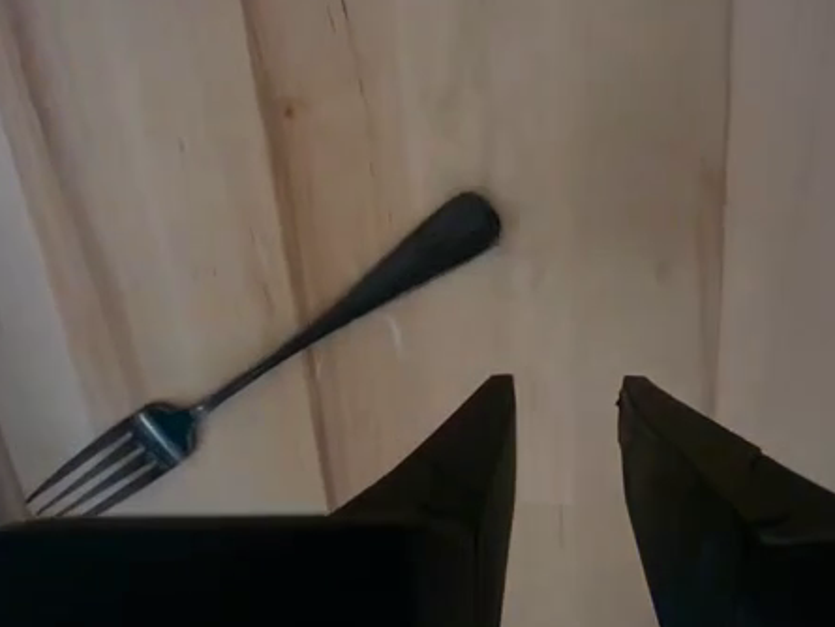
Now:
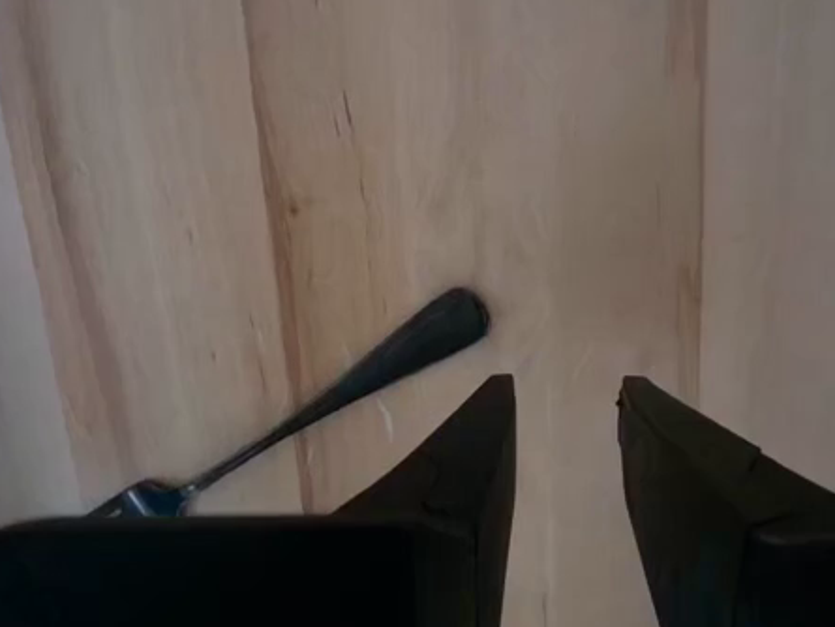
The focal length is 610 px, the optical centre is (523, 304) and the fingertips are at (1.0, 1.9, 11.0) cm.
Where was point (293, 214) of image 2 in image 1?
[288, 118]
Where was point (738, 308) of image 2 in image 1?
[763, 213]
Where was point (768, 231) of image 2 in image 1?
[798, 127]
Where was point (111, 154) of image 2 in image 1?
[90, 57]
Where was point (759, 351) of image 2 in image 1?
[784, 260]
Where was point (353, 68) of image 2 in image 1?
out of view
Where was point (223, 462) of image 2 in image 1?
[231, 381]
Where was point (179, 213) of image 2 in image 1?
[167, 120]
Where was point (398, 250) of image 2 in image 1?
[402, 153]
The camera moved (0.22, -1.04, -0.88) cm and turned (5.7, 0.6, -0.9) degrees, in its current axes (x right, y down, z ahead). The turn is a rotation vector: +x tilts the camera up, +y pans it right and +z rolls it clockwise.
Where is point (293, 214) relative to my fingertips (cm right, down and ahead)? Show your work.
Match in image 1: (288, 118)
Lens distortion: small
With the camera's turn undone = (288, 118) rotated by (-5.7, -0.6, 0.9) degrees = (289, 178)
Disparity in y = 178 − 214 = -36 px
Pixels from centre = 178 − 304 = -126 px
Depth = (focal length × move down − pixels from centre × move ahead) ÷ disparity = (610 × (-1.04) − (-126) × (-0.88)) ÷ (-36) = (-634.4 − 110.88) ÷ (-36) = -745.28 ÷ (-36) = 20.7 cm
Right of the camera = (x − centre x) × depth ÷ focal length = (293 − 523) × 20.7 ÷ 610 = -7.8 cm
Down from the camera = (y − centre y) × depth ÷ focal length = (214 − 304) × 20.7 ÷ 610 = -3.1 cm
Offset = (right, down, depth) − fingertips = (-7.8, -3.1, 20.7) − (1.0, 1.9, 11.0) = (-8.8, -5.0, 9.7) cm
Between the fingers? no
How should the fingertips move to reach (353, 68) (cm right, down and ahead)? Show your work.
Match in image 1: out of view, so can't triangulate
Depth by eye ≈ 18.8 cm
Right of the camera = (x − centre x) × depth ÷ focal length = (353 − 523) × 18.8 ÷ 610 = -5.2 cm
Down from the camera = (y − centre y) × depth ÷ focal length = (68 − 304) × 18.8 ÷ 610 = -7.3 cm
Offset = (right, down, depth) − fingertips = (-5.2, -7.3, 18.8) − (1.0, 1.9, 11.0) = (-6.2, -9.2, 7.8) cm
Between the fingers? no
